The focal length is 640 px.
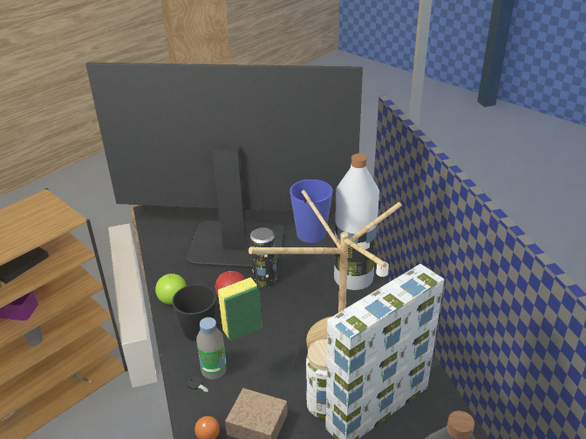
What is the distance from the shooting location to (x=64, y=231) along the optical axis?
1.98 metres

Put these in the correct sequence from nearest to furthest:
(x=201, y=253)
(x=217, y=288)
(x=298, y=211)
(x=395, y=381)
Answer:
(x=395, y=381) → (x=298, y=211) → (x=217, y=288) → (x=201, y=253)

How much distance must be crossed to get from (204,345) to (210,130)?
46.8cm

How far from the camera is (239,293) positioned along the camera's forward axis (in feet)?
3.53

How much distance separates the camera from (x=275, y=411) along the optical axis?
1.11m

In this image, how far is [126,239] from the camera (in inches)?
107.10

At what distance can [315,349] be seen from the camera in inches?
42.76

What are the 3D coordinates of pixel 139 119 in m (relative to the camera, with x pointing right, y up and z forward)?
(-0.332, 0.216, 1.374)

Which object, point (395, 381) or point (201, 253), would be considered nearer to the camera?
point (395, 381)

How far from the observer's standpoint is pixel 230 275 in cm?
136.5

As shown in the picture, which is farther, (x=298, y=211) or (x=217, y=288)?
(x=217, y=288)

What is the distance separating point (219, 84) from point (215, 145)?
0.14 m

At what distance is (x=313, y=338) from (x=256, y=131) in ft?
1.47

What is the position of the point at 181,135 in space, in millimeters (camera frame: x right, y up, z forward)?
(-242, 183, 1385)

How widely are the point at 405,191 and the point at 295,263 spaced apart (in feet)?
1.31

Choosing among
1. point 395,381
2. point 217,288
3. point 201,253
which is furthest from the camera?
point 201,253

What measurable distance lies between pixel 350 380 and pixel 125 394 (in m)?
1.58

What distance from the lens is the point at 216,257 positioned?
1502 mm

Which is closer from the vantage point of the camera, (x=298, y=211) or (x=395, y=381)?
(x=395, y=381)

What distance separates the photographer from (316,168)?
1.40 meters

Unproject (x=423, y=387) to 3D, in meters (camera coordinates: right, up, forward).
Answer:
(0.238, -0.307, 1.180)

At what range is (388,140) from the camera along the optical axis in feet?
5.73

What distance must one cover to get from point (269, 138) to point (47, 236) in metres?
0.95
